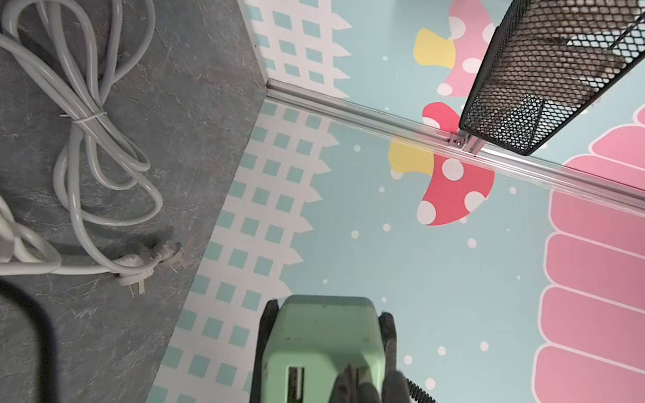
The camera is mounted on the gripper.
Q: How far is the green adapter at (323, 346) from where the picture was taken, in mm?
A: 114 mm
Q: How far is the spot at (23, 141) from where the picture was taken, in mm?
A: 280 mm
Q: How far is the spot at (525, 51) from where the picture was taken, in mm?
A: 256 mm
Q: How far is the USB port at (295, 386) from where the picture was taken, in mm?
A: 112 mm
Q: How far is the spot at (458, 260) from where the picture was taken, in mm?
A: 650 mm
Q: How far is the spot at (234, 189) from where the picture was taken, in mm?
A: 730 mm
